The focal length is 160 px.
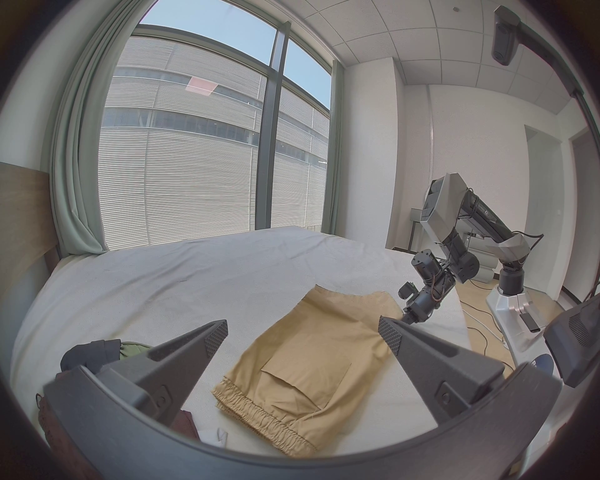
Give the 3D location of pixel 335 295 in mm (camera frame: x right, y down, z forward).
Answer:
(109, 167, 472)

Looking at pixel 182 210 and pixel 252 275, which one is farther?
pixel 182 210

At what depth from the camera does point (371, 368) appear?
226mm

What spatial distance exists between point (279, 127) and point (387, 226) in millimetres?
1708

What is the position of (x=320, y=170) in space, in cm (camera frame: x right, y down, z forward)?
(28.0, -95.8, 211.6)

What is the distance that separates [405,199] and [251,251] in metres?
2.457

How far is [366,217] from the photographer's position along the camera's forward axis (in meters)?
2.013

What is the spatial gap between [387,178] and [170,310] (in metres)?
2.235

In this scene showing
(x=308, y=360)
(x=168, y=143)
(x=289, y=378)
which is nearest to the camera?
(x=289, y=378)

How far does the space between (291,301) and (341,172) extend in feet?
6.749

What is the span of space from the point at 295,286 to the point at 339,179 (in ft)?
6.290

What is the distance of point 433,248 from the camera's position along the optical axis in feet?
6.759

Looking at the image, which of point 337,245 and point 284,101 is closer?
point 337,245

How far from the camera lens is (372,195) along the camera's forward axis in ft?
6.311

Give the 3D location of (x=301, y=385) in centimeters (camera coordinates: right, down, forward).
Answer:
(0.3, 22.0, 19.3)

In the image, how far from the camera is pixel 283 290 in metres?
0.517

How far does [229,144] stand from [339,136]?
1479mm

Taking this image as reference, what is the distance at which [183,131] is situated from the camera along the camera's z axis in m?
0.889

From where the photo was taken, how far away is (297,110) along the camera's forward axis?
1.628m

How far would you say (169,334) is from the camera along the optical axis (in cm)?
26.7

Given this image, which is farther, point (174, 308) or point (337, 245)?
point (337, 245)

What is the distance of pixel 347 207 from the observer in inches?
84.00

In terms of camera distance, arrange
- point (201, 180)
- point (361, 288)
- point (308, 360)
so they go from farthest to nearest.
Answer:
point (201, 180) > point (361, 288) > point (308, 360)
